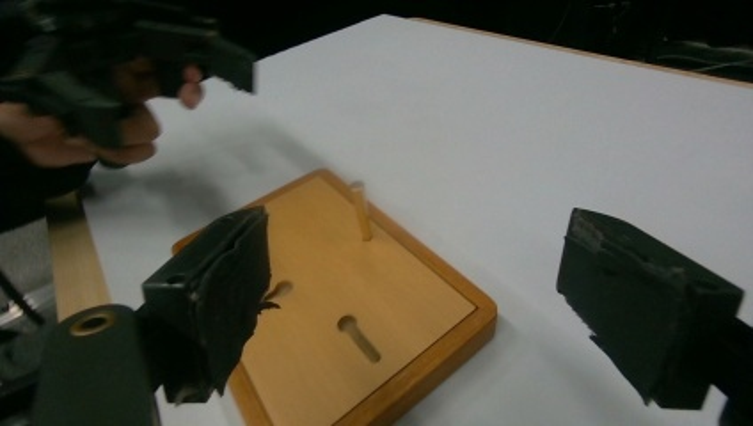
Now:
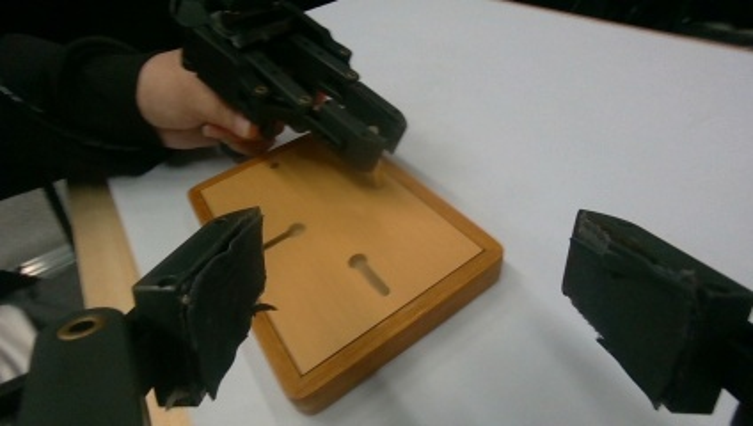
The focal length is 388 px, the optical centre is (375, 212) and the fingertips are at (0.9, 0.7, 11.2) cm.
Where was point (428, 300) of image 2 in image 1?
[421, 367]
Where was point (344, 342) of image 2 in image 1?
[334, 418]
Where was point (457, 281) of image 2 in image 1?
[451, 343]
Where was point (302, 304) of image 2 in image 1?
[290, 374]
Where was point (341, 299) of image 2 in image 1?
[330, 367]
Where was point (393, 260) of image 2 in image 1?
[383, 321]
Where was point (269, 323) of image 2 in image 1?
[254, 397]
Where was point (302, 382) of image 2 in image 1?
out of view
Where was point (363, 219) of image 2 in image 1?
[351, 276]
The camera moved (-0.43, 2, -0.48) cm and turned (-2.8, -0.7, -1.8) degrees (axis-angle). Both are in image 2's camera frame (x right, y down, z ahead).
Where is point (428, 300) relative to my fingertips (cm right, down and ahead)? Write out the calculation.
In image 1: (421, 367)
Lens distortion: small
Corrected for the turn = (421, 367) rotated by (2.8, 0.7, 1.8) degrees = (420, 347)
Parallax in y = 347 - 300 = 47 px
Pixels from centre = 347 - 212 = 135 px
Depth = (focal length × move down - pixels from centre × move ahead) / parallax = (388 × 2 - 135 × (-0.48)) / 47 = (776 - (-64.8)) / 47 = 840.8 / 47 = 17.9 cm
Right of the camera = (x - centre x) × depth / focal length = (428 - 375) × 17.9 / 388 = 2.4 cm
Down from the camera = (y - centre y) × depth / focal length = (300 - 212) × 17.9 / 388 = 4.1 cm
Offset = (right, down, depth) - fingertips = (2.4, 4.1, 17.9) - (0.9, 0.7, 11.2) = (1.5, 3.4, 6.7) cm
Between the fingers? no
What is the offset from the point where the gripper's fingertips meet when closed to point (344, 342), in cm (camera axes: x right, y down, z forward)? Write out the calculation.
In image 1: (334, 418)
Lens distortion: small
Corrected for the turn = (334, 418) rotated by (2.8, 0.7, 1.8) degrees = (334, 393)
Parallax in y = 393 - 342 = 51 px
Pixels from centre = 393 - 212 = 181 px
Depth = (focal length × move down - pixels from centre × move ahead) / parallax = (388 × 2 - 181 × (-0.48)) / 51 = (776 - (-86.88)) / 51 = 862.88 / 51 = 16.9 cm
Right of the camera = (x - centre x) × depth / focal length = (344 - 375) × 16.9 / 388 = -1.4 cm
Down from the camera = (y - centre y) × depth / focal length = (342 - 212) × 16.9 / 388 = 5.7 cm
Offset = (right, down, depth) - fingertips = (-1.4, 5.7, 16.9) - (0.9, 0.7, 11.2) = (-2.3, 5.0, 5.7) cm
Between the fingers? no
